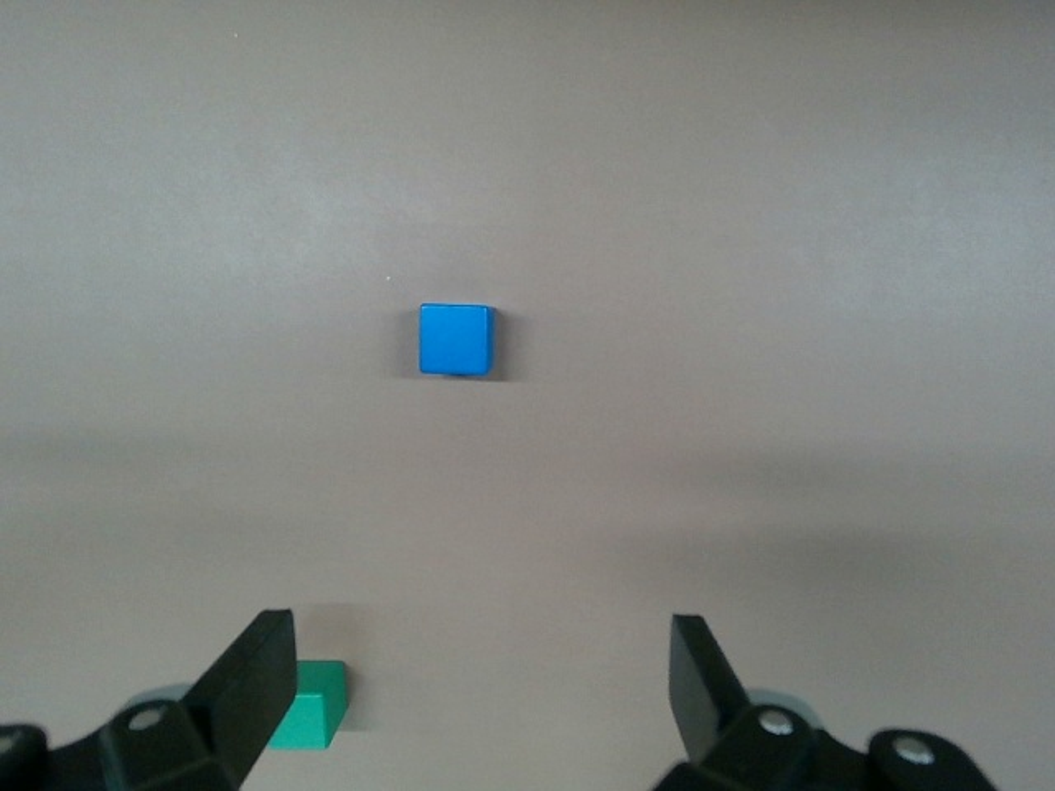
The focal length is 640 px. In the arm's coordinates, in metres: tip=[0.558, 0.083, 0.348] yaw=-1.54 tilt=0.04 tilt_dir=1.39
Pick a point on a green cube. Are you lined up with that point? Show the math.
Green cube: at (314, 717)
Going straight down, the gripper lands at: (532, 425)
Gap right in the picture ~ -0.172 m
Gap up in the picture ~ -0.222 m
Picture right, in the arm's axes = (cos(yaw), sin(yaw)) = (cos(-1.54), sin(-1.54)) = (0.031, -1.000)
Picture up, in the arm's axes = (-sin(yaw), cos(yaw)) = (1.000, 0.031)
Move = gap right * picture right + gap up * picture up = -0.172 * (0.031, -1.000) + (-0.222) * (1.000, 0.031) = (-0.227, 0.165) m
New position = tip + move = (0.558, 0.083) + (-0.227, 0.165) = (0.331, 0.248) m
Distance to move = sqrt((-0.227)**2 + 0.165**2) = 0.281 m
Lined up (within 0.02 m)? 0.281 >= 0.02, so no
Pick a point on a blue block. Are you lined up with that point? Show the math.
Blue block: at (455, 330)
Going straight down, the gripper lands at: (532, 425)
Gap right in the picture ~ -0.052 m
Gap up in the picture ~ 0.077 m
Picture right, in the arm's axes = (cos(yaw), sin(yaw)) = (cos(-1.54), sin(-1.54)) = (0.031, -1.000)
Picture up, in the arm's axes = (-sin(yaw), cos(yaw)) = (1.000, 0.031)
Move = gap right * picture right + gap up * picture up = -0.052 * (0.031, -1.000) + 0.077 * (1.000, 0.031) = (0.075, 0.054) m
New position = tip + move = (0.558, 0.083) + (0.075, 0.054) = (0.633, 0.137) m
Distance to move = sqrt(0.075**2 + 0.054**2) = 0.092 m
Lined up (within 0.02 m)? 0.092 >= 0.02, so no
